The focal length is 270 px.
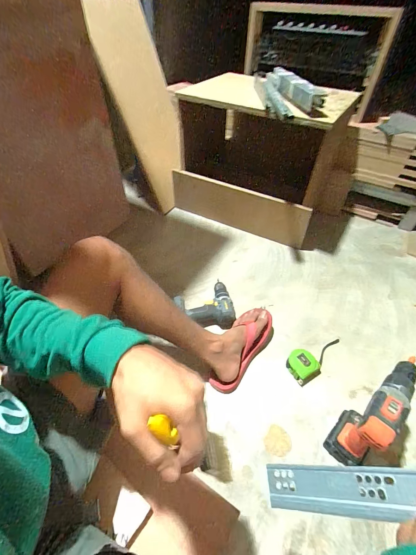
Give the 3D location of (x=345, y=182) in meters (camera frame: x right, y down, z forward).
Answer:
(0.585, -0.403, 1.153)

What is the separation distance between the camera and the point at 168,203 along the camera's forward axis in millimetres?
1295

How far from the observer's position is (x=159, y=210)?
52.83 inches

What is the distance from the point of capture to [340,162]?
1078 millimetres

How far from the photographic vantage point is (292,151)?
2.902ft

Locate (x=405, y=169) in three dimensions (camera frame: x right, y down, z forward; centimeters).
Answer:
(75.7, -41.5, 103.5)

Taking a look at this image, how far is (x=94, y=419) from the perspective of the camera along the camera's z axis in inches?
19.36

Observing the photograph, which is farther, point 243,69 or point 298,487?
point 243,69

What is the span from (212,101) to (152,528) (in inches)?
43.88

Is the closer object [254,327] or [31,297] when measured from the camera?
[31,297]

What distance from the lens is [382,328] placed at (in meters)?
0.833

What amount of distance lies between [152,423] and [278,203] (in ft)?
3.002

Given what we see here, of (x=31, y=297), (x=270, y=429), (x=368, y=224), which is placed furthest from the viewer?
(x=368, y=224)

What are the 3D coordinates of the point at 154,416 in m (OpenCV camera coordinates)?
(-0.050, 0.129, 0.252)

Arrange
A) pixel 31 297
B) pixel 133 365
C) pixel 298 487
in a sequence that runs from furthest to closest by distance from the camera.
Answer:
pixel 31 297 > pixel 298 487 > pixel 133 365

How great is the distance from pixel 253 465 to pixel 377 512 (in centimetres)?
36.0

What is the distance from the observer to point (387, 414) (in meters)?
0.461

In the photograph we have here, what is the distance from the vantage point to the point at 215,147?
3.533ft

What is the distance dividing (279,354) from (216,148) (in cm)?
81.3

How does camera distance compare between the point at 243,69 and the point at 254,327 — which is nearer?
the point at 254,327

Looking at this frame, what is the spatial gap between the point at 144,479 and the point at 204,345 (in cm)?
28.2

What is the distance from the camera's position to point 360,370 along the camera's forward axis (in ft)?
2.458

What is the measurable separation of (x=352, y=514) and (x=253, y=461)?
345 mm
